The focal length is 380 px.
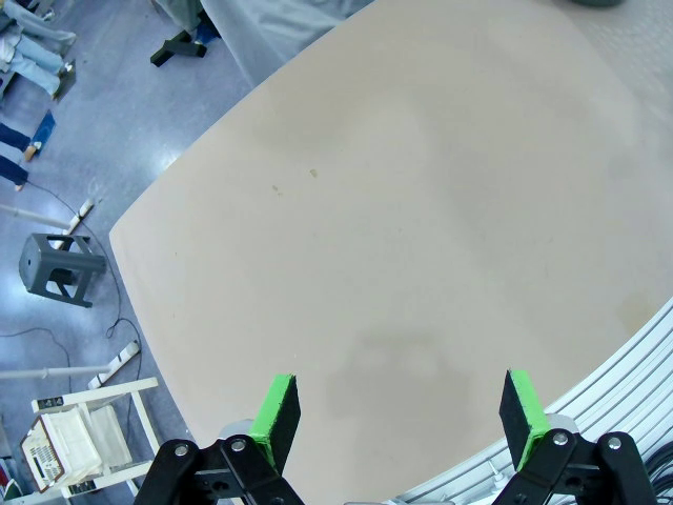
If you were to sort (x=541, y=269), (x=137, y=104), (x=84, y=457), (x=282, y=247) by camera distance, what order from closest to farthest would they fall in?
(x=541, y=269), (x=282, y=247), (x=84, y=457), (x=137, y=104)

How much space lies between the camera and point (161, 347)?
53.8 centimetres

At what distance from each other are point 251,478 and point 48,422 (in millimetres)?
1579

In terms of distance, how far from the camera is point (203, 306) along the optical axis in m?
0.519

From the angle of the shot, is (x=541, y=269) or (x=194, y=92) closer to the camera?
(x=541, y=269)

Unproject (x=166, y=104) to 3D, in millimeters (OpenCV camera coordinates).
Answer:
(-915, -830, 1801)

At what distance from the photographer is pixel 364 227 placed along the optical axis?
0.457m

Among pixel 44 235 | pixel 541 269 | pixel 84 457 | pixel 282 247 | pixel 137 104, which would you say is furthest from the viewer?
pixel 137 104

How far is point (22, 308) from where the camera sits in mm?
2139

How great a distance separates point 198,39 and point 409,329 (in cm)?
208.8

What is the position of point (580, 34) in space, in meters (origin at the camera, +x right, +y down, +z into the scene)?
(0.346, -0.316, 0.388)

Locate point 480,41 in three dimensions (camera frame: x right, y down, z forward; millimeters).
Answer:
(198, -296, 435)

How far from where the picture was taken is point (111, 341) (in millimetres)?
1746

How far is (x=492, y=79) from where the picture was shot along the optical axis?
42.5 cm

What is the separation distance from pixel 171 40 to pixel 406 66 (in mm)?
1888

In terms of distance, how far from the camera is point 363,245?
0.455 metres

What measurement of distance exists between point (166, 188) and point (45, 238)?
1.589 meters

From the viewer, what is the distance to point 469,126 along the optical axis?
42.9 cm

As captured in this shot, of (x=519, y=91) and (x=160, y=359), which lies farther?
(x=160, y=359)

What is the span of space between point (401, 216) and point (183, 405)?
41.8cm

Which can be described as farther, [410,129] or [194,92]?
[194,92]

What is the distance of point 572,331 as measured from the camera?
363 millimetres

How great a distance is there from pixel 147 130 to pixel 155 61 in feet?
1.475
